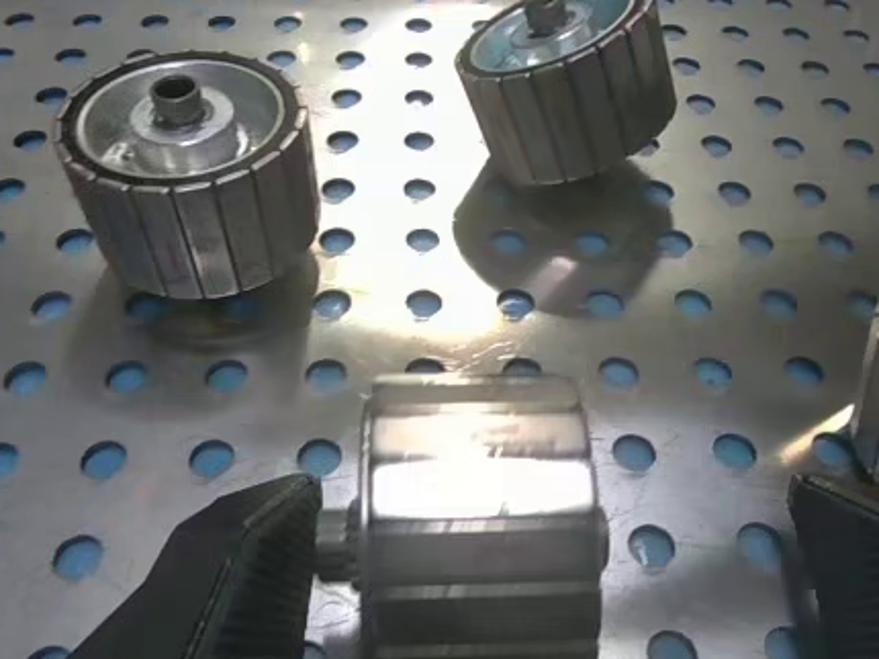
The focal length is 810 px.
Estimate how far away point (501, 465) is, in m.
0.09
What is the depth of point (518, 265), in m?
0.15
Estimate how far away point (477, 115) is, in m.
0.16
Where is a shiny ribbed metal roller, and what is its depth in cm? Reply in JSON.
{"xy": [180, 148], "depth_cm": 12.4}
